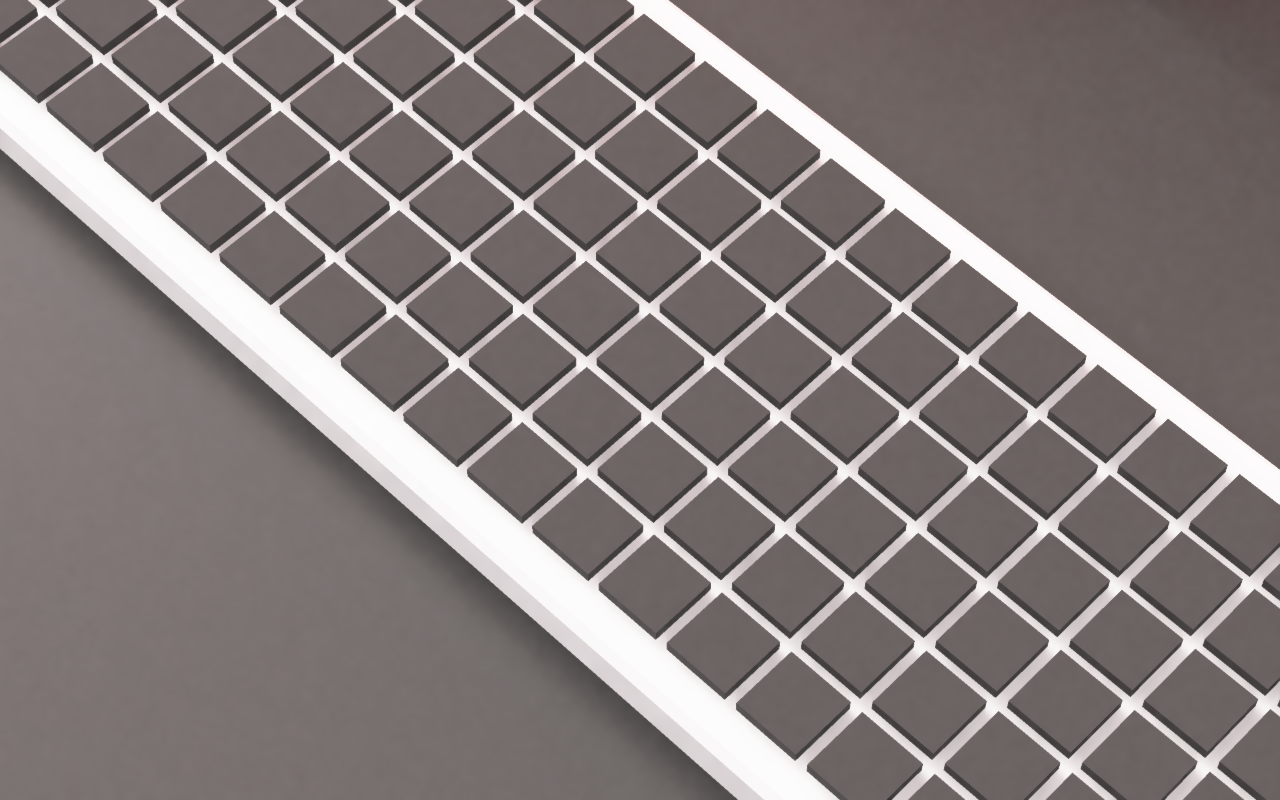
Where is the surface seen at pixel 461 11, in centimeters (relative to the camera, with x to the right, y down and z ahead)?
(-4.0, -8.7, 71.9)

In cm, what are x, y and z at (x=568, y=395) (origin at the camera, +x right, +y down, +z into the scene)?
(-1.5, -0.1, 66.7)

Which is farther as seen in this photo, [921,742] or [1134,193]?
[1134,193]

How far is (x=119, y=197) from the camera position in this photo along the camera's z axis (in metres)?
0.695

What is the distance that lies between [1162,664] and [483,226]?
172 millimetres

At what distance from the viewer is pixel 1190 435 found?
66.7cm

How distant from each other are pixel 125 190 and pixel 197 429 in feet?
0.187

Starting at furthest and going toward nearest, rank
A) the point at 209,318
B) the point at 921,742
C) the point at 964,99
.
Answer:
the point at 964,99 > the point at 209,318 > the point at 921,742

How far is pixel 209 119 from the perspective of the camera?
27.66 inches

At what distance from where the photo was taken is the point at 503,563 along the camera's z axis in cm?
65.0

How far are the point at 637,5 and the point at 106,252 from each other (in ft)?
0.432

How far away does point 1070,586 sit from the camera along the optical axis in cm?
64.4

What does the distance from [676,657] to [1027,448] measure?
87 mm

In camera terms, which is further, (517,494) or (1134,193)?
(1134,193)

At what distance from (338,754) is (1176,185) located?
23.0cm

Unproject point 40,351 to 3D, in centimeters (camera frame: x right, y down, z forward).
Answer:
(-12.9, -1.0, 69.1)

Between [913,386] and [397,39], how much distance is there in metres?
0.144

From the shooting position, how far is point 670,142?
701mm

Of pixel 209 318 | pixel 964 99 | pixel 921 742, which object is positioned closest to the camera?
pixel 921 742

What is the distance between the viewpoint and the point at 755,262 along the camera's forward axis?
68.5 centimetres

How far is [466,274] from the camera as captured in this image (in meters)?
0.682

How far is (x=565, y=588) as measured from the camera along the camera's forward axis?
646 mm
